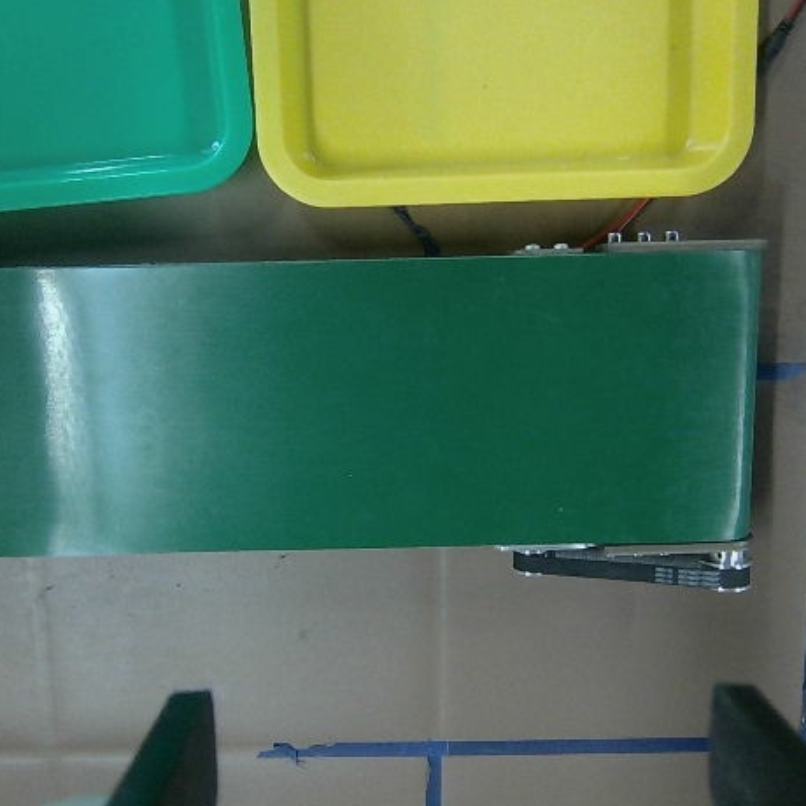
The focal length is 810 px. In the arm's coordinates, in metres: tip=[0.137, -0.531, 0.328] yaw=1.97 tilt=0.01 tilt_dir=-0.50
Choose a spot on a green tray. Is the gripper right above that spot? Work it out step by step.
Green tray: at (11, 100)
Where the gripper would land: (427, 474)
Offset right in the picture ≈ -0.228 m
Offset up in the picture ≈ 0.206 m
Picture right, in the arm's axes = (cos(yaw), sin(yaw)) = (cos(1.97), sin(1.97)) = (-0.389, 0.921)
Picture up, in the arm's axes = (-sin(yaw), cos(yaw)) = (-0.921, -0.389)
Move = offset right × picture right + offset up × picture up = -0.228 × (-0.389, 0.921) + 0.206 × (-0.921, -0.389) = (-0.101, -0.290) m
Target = tip + move = (0.137, -0.531) + (-0.101, -0.290) = (0.036, -0.821) m
Distance to move = √((-0.101)² + (-0.290)²) = 0.307 m
Lined up (within 0.02 m)? 0.307 ≥ 0.02, so no
